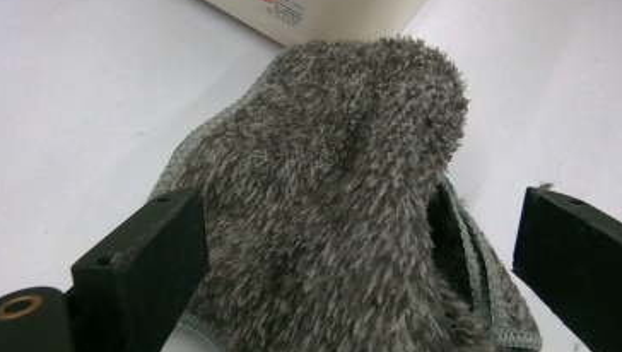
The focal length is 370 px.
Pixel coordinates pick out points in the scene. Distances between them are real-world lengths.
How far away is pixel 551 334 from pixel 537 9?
215 millimetres

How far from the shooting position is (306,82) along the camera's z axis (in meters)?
0.157

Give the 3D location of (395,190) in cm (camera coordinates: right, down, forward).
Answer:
(2.3, 0.4, 10.0)

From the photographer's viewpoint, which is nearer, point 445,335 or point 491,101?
point 445,335

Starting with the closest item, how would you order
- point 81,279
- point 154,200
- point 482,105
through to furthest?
point 81,279 < point 154,200 < point 482,105

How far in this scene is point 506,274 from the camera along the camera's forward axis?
0.131 meters

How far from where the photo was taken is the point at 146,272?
0.230ft

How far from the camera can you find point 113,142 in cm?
18.0

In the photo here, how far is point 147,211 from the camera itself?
82 mm

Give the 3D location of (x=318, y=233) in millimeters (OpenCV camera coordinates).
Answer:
(2, 17, 111)

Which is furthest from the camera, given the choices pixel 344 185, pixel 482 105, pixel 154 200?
pixel 482 105

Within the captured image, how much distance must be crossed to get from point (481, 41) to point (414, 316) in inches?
8.03

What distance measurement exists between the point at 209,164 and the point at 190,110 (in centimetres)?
6.4

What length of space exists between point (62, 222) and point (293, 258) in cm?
11.0

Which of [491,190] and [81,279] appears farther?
[491,190]

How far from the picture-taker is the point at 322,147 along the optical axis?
0.140 meters

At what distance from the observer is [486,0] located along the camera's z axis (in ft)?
0.818

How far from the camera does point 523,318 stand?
0.400 ft

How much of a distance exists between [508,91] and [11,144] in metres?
0.261

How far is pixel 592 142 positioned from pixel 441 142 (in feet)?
0.435

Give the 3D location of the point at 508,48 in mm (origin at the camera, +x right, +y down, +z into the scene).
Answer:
(126, -81, 231)

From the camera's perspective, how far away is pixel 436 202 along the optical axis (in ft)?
0.510

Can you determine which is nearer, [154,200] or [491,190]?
[154,200]
